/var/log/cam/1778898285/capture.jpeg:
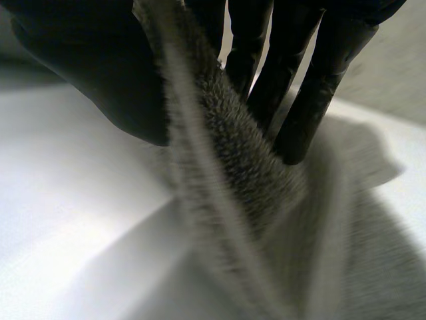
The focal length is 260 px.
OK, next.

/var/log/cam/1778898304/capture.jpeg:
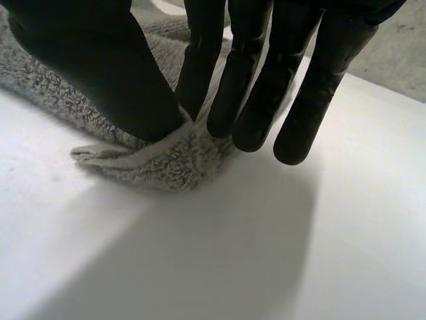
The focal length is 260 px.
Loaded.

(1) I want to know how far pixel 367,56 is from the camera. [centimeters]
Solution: I'd say 53.5 centimeters.
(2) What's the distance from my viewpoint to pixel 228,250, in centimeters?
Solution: About 20.6 centimeters.
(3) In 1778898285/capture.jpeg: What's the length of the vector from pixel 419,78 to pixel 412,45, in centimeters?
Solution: About 6.9 centimeters.
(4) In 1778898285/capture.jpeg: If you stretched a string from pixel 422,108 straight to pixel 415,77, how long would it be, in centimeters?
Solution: ~6.7 centimeters
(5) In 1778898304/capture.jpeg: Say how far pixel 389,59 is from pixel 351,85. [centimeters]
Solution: 11.1 centimeters
